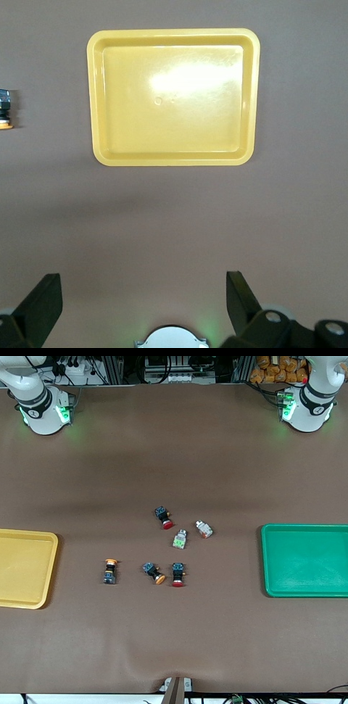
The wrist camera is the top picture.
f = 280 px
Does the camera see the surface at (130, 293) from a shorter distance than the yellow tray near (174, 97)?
No.
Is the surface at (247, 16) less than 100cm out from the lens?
Yes.
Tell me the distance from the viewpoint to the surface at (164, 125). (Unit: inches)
23.4in.
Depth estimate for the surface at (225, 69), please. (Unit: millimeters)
569mm.
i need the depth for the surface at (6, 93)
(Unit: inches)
22.0in.
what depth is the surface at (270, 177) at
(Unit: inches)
24.5in.
